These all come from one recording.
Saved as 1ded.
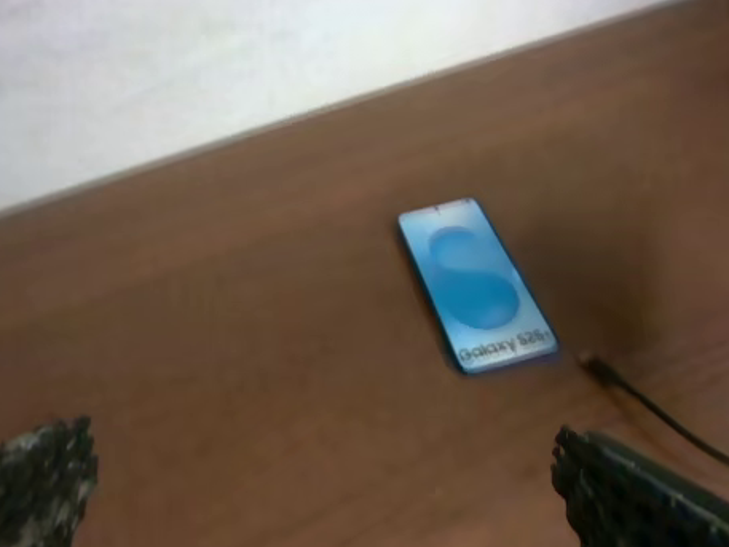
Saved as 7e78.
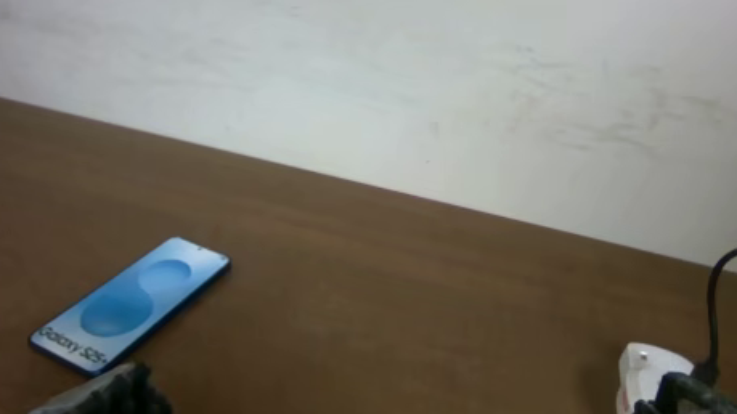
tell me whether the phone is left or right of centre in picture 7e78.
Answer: left
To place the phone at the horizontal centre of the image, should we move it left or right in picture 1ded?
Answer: left
